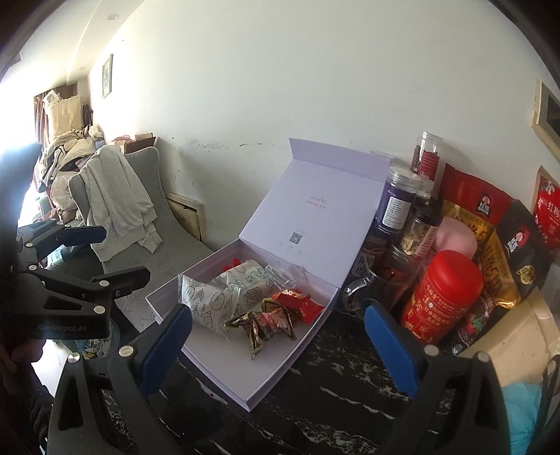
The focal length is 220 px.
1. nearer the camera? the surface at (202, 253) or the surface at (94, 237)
The surface at (94, 237).
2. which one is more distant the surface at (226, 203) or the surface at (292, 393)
The surface at (226, 203).
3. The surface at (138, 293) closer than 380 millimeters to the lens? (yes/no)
No.
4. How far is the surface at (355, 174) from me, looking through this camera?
Approx. 400 millimeters.
